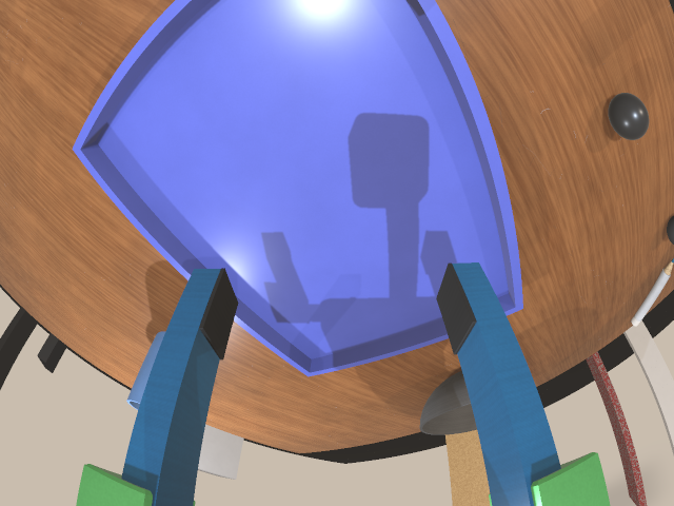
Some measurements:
gripper axis vs the tray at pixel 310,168: inside 9 mm? True or false? False.
Sideways move to line up with the marker, please. Answer in millimeters. 430 to the right
In which lateral direction, left or right, does the spot at pixel 587,72 sit relative to the gripper? right
